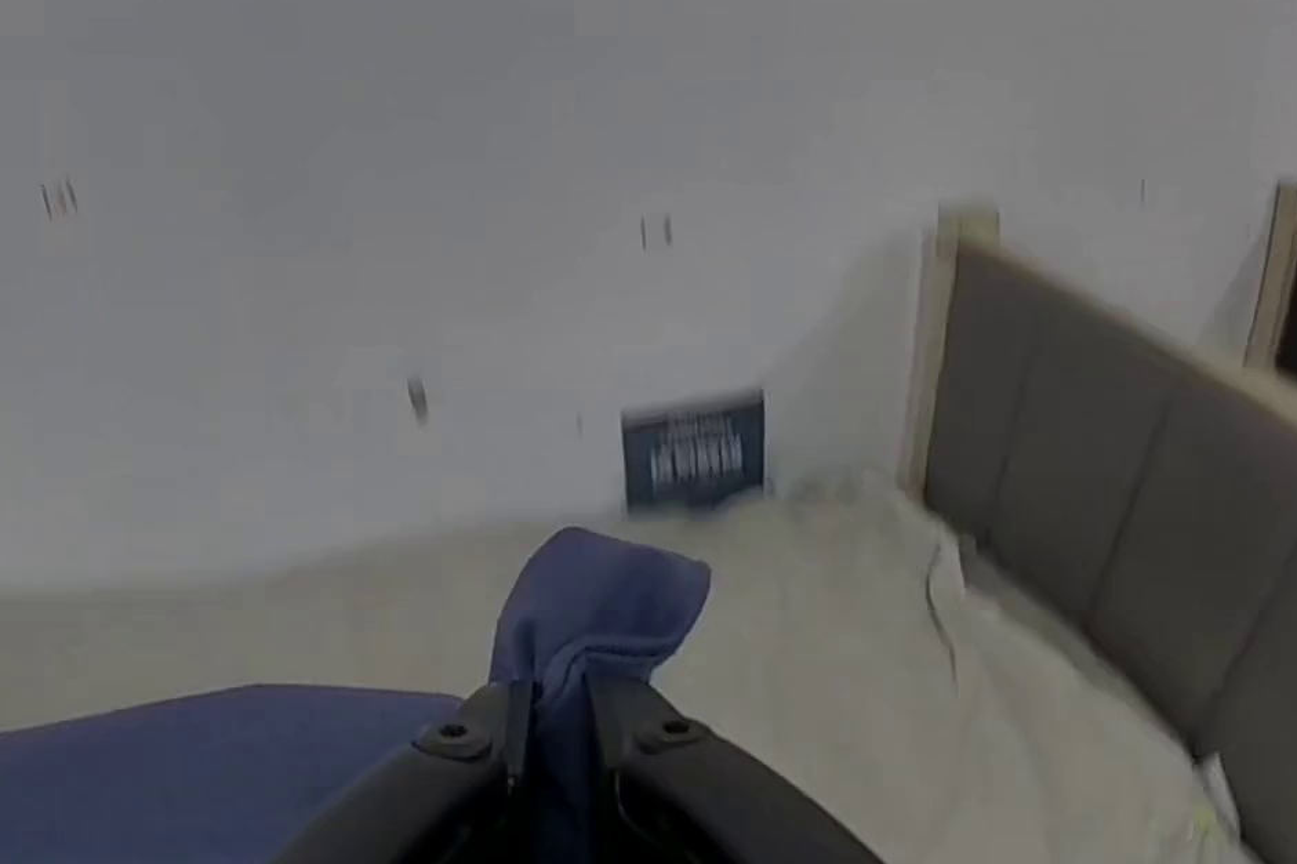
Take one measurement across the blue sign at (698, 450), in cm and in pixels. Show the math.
Real size ~ 17.4 cm
Edges: (623, 456), (764, 446)
Apparent size = sqrt((764 - 623)**2 + (456 - 446)**2) = 141 px
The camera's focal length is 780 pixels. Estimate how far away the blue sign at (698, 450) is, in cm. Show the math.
Depth = focal length * real size / apparent size = 780 * 17.4 / 141 = 96.3 cm
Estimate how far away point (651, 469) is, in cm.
91.0
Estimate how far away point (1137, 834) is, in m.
0.40
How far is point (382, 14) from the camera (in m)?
0.67
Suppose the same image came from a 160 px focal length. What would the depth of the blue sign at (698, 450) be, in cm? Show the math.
Depth = focal length * real size / apparent size = 160 * 17.4 / 141 = 19.7 cm
